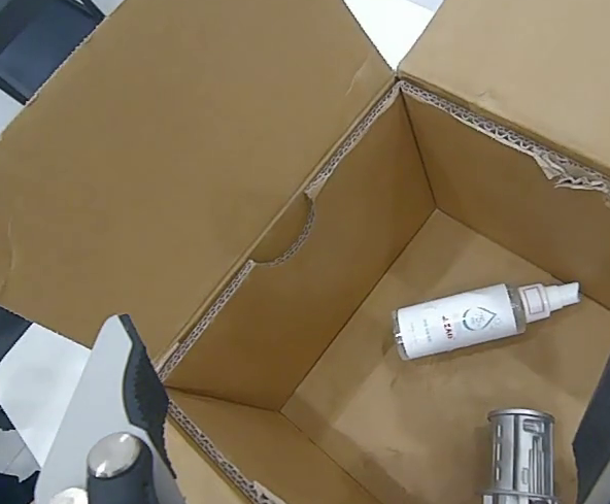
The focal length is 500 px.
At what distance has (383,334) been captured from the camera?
15.72 inches

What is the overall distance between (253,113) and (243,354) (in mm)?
153

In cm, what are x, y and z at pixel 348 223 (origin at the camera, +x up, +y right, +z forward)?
(1.6, 2.9, 33.7)

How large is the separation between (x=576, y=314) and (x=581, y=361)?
3.5cm

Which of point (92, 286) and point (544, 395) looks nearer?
point (92, 286)

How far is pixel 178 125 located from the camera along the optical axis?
0.830ft

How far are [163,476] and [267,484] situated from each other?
0.199 m

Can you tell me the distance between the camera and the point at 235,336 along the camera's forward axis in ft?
1.040

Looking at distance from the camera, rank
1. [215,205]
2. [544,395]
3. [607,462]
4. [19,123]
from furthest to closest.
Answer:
[544,395] > [215,205] > [19,123] > [607,462]

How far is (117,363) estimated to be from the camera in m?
0.108

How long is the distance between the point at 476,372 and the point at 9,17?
531mm

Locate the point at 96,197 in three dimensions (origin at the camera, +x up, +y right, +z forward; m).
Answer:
(0.023, -0.094, 0.250)

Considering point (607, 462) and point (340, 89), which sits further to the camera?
point (340, 89)

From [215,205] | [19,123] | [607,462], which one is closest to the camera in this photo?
[607,462]

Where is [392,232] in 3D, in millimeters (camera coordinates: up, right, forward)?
(12, 67, 387)

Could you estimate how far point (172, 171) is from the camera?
26.0 centimetres

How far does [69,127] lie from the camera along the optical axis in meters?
0.236

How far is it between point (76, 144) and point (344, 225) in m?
0.160

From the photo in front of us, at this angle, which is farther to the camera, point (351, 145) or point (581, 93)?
point (351, 145)

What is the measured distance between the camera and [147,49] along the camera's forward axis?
0.781 ft

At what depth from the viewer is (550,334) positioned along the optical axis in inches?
13.57

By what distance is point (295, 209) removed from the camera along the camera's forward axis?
29.6 centimetres

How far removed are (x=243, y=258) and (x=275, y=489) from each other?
0.124 meters
